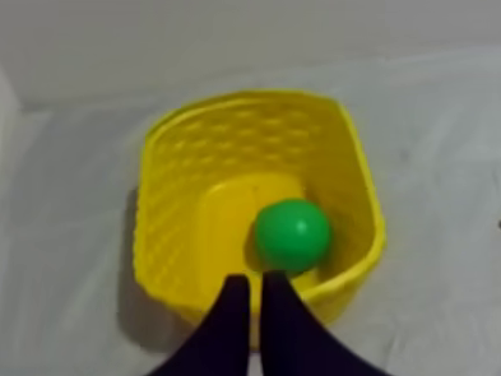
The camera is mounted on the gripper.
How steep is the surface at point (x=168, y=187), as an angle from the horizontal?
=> 79°
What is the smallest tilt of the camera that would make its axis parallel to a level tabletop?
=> 49°
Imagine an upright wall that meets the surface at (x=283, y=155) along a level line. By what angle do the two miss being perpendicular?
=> 80°
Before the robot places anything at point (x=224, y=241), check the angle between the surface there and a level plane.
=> 1°
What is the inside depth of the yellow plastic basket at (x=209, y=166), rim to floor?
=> 0.11 m
